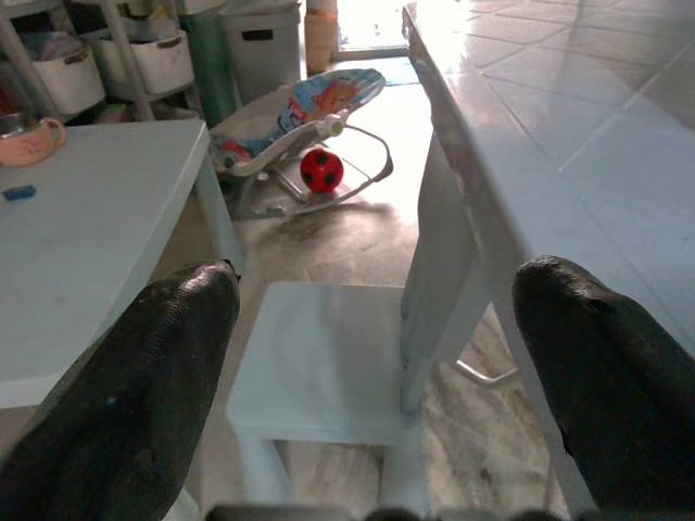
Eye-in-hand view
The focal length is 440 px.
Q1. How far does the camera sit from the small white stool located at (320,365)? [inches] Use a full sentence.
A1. The small white stool located at (320,365) has a depth from the camera of 27 inches.

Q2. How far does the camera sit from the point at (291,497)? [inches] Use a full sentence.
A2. The point at (291,497) has a depth from the camera of 31 inches.

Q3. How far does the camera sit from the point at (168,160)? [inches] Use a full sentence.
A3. The point at (168,160) has a depth from the camera of 34 inches.

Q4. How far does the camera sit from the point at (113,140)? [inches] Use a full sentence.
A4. The point at (113,140) has a depth from the camera of 37 inches.

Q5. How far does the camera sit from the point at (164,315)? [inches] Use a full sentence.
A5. The point at (164,315) has a depth from the camera of 3 inches.

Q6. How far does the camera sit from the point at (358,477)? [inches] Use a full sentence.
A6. The point at (358,477) has a depth from the camera of 32 inches.

